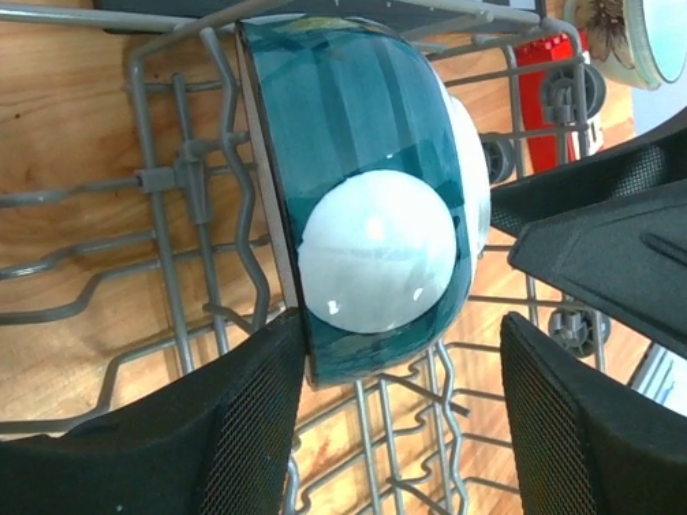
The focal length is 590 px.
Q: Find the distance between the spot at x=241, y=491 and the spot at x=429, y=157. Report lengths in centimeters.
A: Approx. 8.3 centimeters.
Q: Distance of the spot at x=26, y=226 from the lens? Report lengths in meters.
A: Approx. 0.187 meters.
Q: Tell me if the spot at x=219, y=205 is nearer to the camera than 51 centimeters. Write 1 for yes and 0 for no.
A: 1
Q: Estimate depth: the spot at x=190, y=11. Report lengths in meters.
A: Approx. 0.200 meters.
